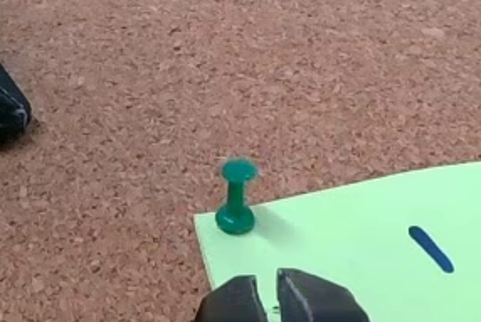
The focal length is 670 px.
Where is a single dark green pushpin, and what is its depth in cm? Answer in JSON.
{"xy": [234, 198], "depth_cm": 12.6}
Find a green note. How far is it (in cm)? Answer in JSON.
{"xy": [453, 263], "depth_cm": 12.2}
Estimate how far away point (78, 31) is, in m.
0.19
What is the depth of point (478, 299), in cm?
11.6
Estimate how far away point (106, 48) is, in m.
0.18
